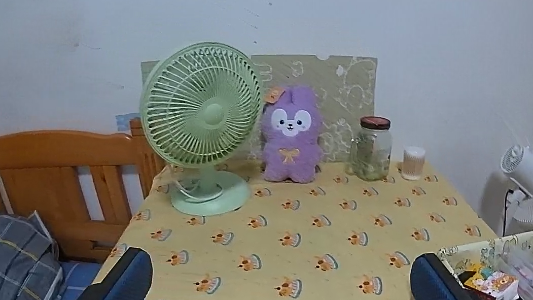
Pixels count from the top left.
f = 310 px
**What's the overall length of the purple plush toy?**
Around 223 millimetres long.

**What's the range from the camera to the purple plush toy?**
I'd say 706 millimetres.

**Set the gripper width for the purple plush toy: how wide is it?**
Looks like 126 millimetres.

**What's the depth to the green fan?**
Its depth is about 478 millimetres.

